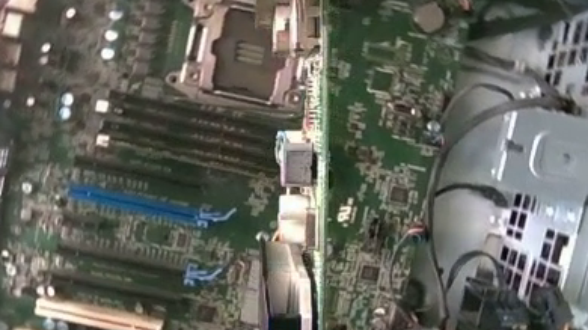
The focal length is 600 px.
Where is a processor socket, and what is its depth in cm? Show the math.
Pixel: (232, 68)
Endpoints: (188, 41), (297, 66)
Apparent size = √((297 − 188)² + (66 − 41)²) = 112 px
Real size ≈ 7.5 cm
Depth = focal length × real size / apparent size = 600 × 7.5 / 112 = 40.2 cm
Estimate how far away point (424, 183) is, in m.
0.413
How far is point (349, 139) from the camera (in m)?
0.410
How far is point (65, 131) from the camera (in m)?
0.404
